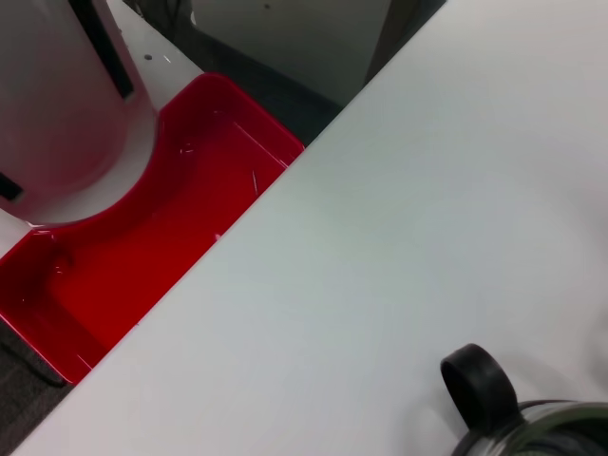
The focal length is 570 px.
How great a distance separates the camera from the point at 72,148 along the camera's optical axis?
56.5cm

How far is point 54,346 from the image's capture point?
2.106 feet

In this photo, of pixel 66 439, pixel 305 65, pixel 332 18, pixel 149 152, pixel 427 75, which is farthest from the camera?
pixel 305 65

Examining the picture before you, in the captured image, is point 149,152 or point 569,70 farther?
point 149,152

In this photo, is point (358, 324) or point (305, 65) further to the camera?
point (305, 65)

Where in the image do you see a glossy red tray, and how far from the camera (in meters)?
(143, 257), 0.699 meters

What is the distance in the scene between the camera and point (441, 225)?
216mm

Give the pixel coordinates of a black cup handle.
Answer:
(480, 389)

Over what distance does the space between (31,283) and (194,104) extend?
284 millimetres

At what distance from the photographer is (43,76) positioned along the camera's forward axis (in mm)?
462

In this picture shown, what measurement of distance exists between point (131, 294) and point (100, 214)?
10.3 centimetres

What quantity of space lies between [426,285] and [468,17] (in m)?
0.114

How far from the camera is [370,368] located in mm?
202

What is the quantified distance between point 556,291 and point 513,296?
1.6 cm

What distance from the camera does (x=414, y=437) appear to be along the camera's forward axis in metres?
0.197

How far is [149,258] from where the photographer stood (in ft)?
2.293

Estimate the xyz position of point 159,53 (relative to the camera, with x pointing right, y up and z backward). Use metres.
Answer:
(-0.204, 0.240, -0.784)

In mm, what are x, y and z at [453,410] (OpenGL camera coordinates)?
(49, -62, -199)

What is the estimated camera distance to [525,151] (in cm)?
22.5
